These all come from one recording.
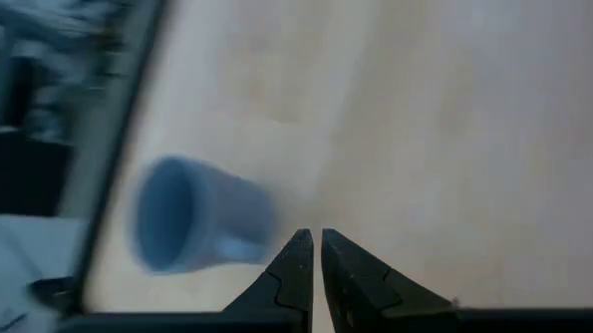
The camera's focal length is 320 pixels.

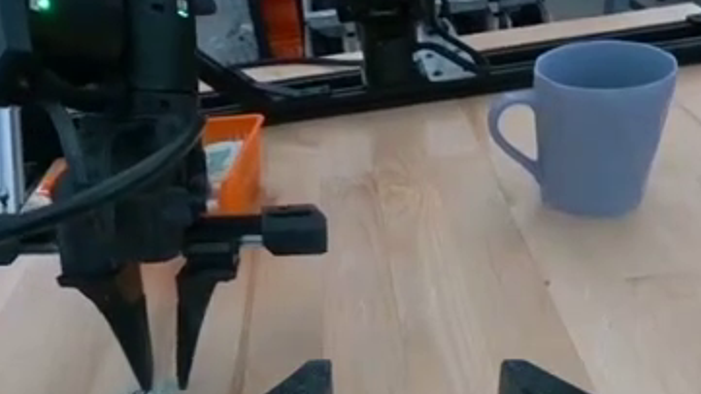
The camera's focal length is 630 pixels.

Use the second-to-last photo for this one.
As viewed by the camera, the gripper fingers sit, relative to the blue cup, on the right.
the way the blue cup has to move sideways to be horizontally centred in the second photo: left.
